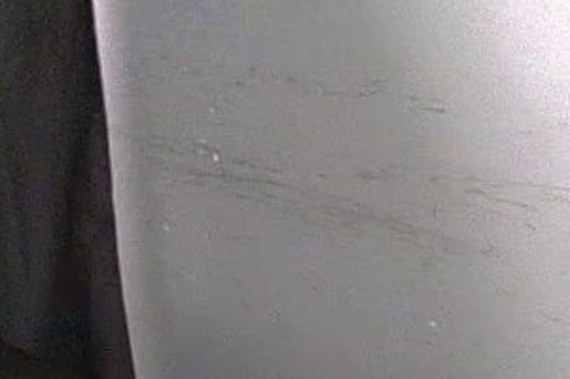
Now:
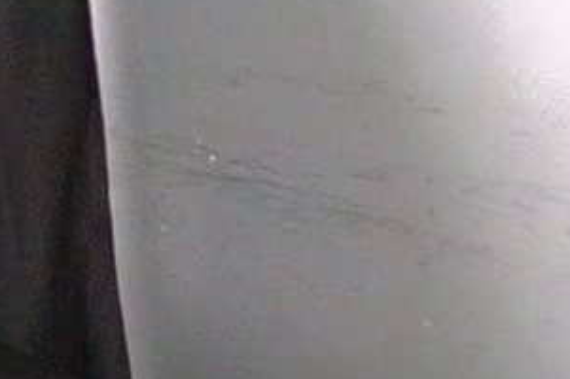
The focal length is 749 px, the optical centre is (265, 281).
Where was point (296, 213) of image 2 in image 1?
[299, 212]
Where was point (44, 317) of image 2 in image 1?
[47, 316]
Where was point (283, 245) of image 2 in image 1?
[285, 245]
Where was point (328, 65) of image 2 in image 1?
[331, 65]
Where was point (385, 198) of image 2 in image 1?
[388, 197]
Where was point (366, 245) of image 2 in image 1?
[369, 245]
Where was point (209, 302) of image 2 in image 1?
[211, 301]
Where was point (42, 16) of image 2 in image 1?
[45, 15]
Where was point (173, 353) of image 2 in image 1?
[175, 352]
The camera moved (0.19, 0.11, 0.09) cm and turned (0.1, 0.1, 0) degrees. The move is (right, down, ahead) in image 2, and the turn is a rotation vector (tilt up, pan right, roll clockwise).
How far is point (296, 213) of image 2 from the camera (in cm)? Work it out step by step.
Same point in image 1: (299, 212)
Lens distortion: small
Corrected for the turn = (299, 212) rotated by (-0.1, -0.1, 0) degrees = (298, 213)
Disparity in x = 298 − 296 = 2 px, too small to triangulate
Depth ≈ 90.8 cm
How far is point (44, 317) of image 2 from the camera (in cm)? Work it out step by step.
Same point in image 1: (47, 316)
Lens distortion: small
Corrected for the turn = (47, 316) rotated by (-0.1, -0.1, 0) degrees = (46, 317)
Disparity in x = 46 − 44 = 2 px, too small to triangulate
Depth ≈ 105.2 cm
